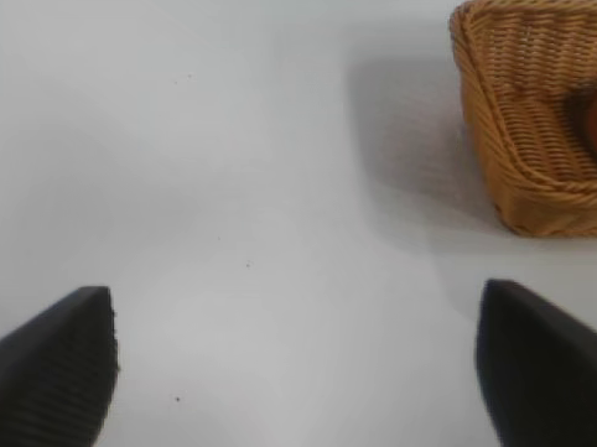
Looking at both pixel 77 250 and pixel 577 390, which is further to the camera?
pixel 77 250

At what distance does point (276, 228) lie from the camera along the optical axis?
17.41 inches

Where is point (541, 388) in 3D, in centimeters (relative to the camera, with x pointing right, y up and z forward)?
(3.7, -2.5, 9.8)

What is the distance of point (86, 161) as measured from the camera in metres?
0.473

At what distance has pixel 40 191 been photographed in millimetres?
454

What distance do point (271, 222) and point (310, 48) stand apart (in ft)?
0.647

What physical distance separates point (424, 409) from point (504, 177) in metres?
0.143

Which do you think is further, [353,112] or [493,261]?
[353,112]

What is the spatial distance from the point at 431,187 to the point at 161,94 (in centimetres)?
22.9

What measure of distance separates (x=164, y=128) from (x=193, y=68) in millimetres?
74

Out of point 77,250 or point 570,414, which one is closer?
point 570,414

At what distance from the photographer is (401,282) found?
0.420 metres

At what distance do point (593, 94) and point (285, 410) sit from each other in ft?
1.216

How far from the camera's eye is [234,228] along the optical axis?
17.35 inches

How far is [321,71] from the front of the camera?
0.547 m

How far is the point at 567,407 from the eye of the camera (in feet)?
0.296

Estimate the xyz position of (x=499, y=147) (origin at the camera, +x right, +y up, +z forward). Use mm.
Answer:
(123, 46, 390)

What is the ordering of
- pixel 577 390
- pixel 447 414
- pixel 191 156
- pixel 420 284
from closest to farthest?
1. pixel 577 390
2. pixel 447 414
3. pixel 420 284
4. pixel 191 156

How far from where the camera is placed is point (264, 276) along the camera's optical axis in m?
0.419

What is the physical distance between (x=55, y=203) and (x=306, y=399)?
222 mm

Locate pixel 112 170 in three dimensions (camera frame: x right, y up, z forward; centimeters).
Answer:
(-13.6, 3.9, 46.8)

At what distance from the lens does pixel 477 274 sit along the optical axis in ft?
1.398

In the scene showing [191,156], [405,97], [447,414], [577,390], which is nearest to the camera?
[577,390]
